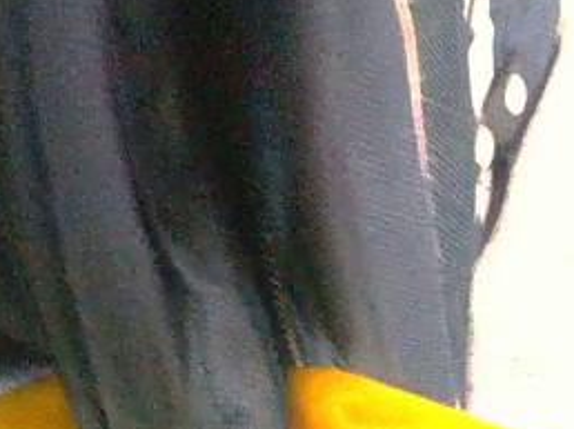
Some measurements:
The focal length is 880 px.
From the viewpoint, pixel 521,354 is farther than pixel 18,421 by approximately 75.5 cm.
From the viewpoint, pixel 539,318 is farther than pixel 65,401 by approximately 75.0 cm.
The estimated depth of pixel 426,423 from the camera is 8.1 cm.
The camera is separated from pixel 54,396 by 8.4 cm.
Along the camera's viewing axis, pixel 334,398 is 8.5 cm out.
